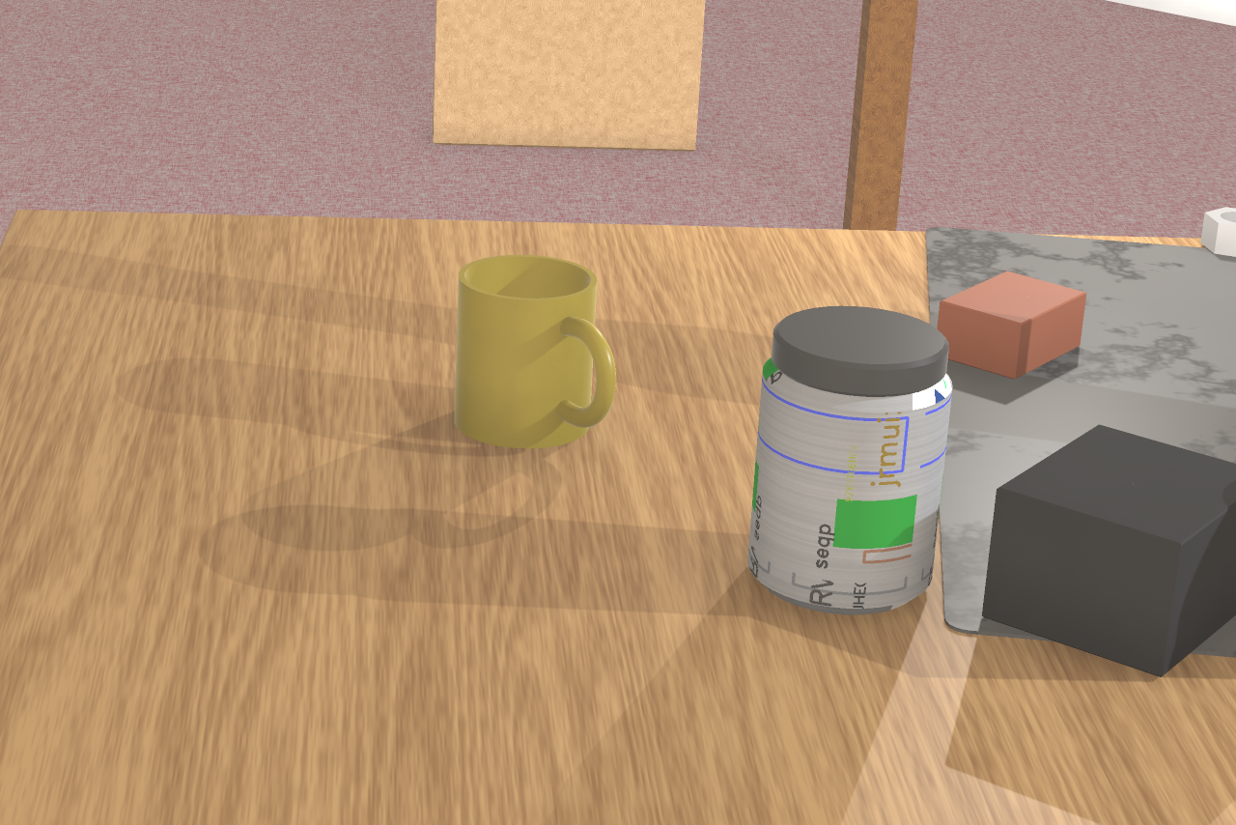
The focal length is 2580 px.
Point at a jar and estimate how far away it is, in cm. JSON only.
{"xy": [850, 459], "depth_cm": 110.1}
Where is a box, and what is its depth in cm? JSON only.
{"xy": [1011, 324], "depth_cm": 140.2}
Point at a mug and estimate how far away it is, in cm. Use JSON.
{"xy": [529, 353], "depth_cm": 127.1}
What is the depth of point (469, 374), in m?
1.288
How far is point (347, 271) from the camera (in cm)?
152.5
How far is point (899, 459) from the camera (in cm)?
110.5
